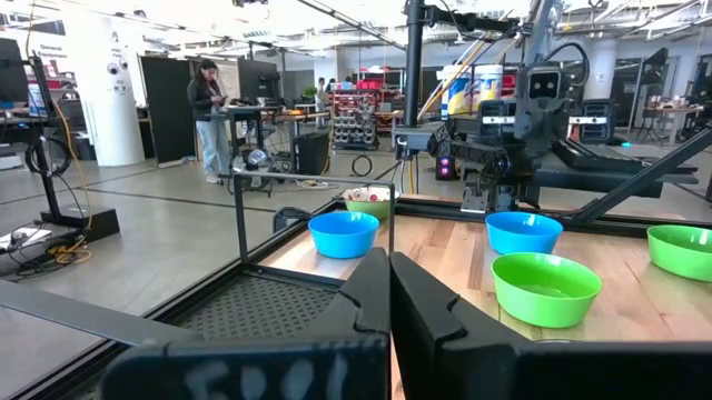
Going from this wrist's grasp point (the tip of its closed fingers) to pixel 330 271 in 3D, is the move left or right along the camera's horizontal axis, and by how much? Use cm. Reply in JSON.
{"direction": "left", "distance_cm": 5.4}

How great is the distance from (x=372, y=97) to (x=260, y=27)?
1.672m

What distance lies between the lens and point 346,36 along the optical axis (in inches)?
176.96

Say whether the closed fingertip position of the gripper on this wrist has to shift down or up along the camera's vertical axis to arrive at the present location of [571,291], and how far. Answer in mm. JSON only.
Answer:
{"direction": "down", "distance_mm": 92}

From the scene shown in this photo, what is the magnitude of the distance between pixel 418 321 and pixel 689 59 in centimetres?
514.6

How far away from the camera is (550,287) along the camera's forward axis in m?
0.473

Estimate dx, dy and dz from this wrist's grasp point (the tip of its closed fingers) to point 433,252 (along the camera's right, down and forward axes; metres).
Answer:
(0.110, 0.061, 0.475)

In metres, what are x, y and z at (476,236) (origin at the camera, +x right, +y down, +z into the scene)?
(0.207, 0.057, 0.633)

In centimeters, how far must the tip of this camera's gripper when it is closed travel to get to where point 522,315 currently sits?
37.3

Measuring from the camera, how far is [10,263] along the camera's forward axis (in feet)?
7.664

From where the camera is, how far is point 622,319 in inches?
16.74

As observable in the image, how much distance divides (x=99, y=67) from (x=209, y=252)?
3.124 metres

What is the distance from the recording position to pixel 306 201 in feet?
10.281

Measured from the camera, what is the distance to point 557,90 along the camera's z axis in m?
0.528

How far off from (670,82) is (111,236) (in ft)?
17.925

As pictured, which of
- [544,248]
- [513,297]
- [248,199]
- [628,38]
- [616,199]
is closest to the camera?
[513,297]

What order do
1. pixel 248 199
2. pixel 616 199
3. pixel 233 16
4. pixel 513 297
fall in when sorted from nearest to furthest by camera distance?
pixel 513 297 → pixel 616 199 → pixel 248 199 → pixel 233 16

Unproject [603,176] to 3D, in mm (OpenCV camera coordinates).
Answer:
(531, -60, 776)

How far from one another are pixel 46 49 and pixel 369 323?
5.418 meters

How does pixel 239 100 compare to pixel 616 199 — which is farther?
pixel 239 100

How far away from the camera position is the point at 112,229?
280.7 cm

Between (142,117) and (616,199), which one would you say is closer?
(616,199)

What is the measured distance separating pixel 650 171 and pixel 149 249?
2.684m

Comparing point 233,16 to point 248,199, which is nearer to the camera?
point 248,199

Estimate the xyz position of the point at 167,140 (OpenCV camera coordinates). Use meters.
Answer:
(-2.280, -0.750, 4.257)

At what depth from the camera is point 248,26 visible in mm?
4495

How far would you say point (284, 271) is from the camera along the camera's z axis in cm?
55.1
